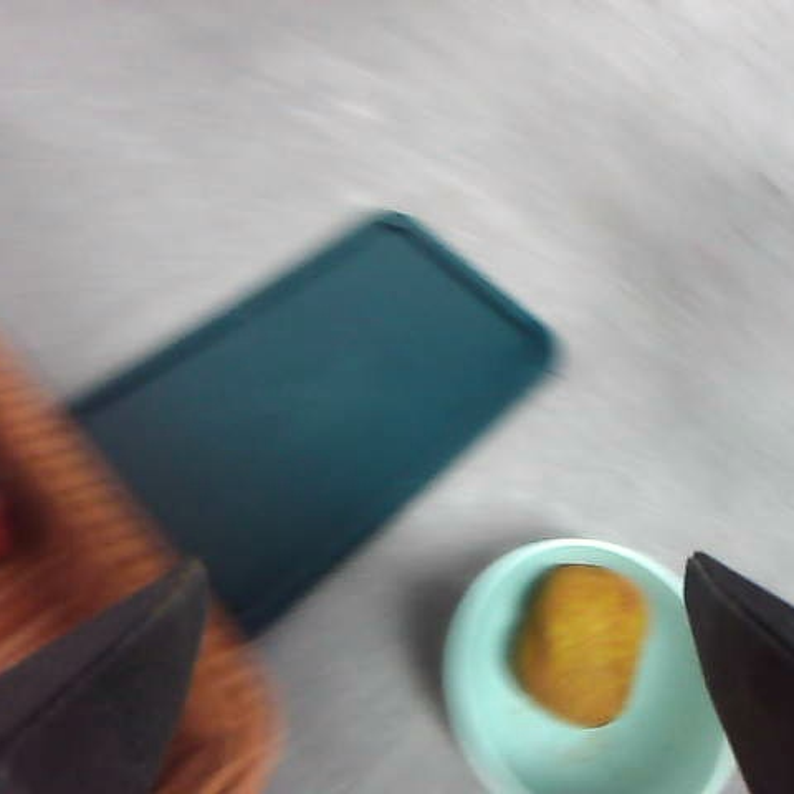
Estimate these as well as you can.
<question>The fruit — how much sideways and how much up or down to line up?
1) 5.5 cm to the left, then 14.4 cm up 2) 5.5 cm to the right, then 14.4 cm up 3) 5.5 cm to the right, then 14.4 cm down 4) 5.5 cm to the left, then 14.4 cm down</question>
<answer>3)</answer>
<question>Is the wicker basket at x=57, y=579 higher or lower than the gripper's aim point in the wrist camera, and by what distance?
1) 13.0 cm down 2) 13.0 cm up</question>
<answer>1)</answer>
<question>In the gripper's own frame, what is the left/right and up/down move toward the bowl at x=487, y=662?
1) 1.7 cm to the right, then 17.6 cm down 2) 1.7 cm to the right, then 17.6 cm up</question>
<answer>1)</answer>
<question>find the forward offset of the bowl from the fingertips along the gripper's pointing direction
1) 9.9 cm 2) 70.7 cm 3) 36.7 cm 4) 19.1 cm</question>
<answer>4)</answer>
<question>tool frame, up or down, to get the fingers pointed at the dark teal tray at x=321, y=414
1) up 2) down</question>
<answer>2)</answer>
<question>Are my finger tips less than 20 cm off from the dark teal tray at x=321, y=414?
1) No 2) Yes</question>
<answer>1)</answer>
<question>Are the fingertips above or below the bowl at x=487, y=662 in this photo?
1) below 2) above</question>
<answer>2)</answer>
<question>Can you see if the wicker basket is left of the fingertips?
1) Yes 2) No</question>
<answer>1)</answer>
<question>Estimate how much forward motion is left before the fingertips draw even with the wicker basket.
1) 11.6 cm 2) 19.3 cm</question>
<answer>2)</answer>
